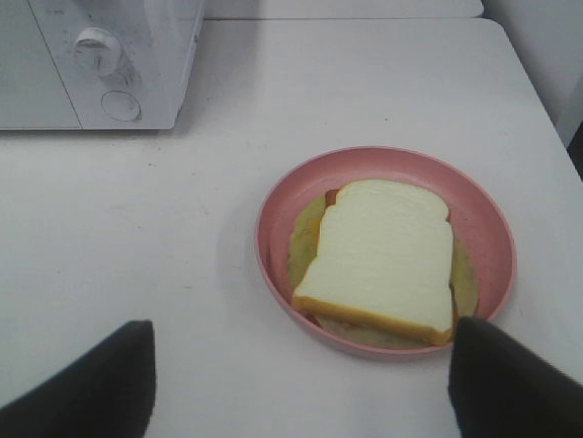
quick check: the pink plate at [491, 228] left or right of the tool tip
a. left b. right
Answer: b
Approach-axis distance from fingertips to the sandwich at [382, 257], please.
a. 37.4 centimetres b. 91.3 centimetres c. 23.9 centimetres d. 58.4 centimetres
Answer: c
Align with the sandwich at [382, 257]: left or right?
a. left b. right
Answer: b
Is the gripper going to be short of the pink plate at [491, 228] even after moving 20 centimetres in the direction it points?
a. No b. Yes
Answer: b
